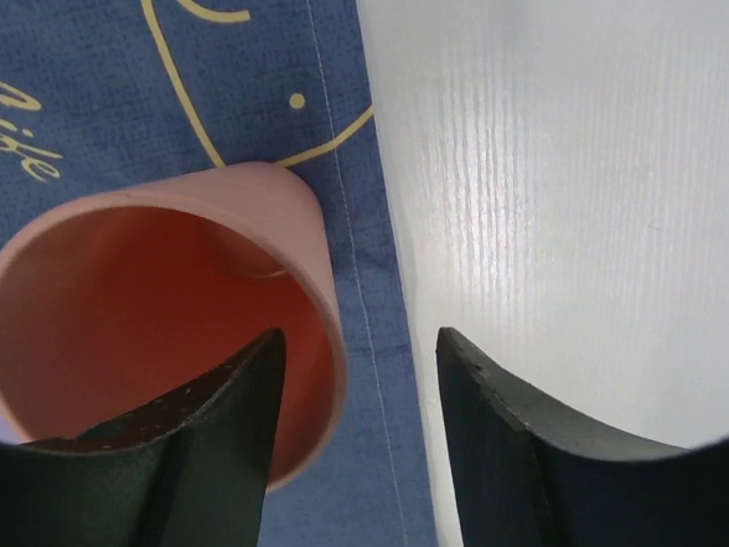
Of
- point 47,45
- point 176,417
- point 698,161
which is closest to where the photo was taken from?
point 176,417

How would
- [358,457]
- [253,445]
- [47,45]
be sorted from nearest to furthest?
[253,445] → [47,45] → [358,457]

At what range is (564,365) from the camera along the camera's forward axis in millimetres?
275

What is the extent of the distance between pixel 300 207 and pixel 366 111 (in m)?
0.068

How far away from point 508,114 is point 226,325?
15.7cm

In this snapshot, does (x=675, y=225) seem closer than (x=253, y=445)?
No

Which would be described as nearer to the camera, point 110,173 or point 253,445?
point 253,445

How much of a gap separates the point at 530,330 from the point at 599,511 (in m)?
0.222

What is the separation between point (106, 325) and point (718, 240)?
28.6cm

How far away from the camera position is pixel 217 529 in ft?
0.276

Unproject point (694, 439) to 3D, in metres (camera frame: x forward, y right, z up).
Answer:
(0.301, 0.209, -0.105)

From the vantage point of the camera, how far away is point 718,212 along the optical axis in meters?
0.243

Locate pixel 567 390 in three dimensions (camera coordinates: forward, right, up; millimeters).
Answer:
(281, 118, -68)

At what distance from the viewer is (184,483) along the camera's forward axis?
0.068 meters

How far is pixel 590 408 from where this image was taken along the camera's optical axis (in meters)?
0.287

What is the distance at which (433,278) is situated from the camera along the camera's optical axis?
9.86 inches

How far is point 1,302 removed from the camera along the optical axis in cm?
11.0

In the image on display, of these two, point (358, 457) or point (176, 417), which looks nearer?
point (176, 417)

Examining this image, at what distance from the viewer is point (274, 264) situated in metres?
0.236

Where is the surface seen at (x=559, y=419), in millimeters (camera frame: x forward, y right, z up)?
(80, 33, -24)

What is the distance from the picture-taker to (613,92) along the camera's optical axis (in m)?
0.219

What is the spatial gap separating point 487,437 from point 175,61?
19.6 centimetres

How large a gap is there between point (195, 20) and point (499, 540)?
21.2cm
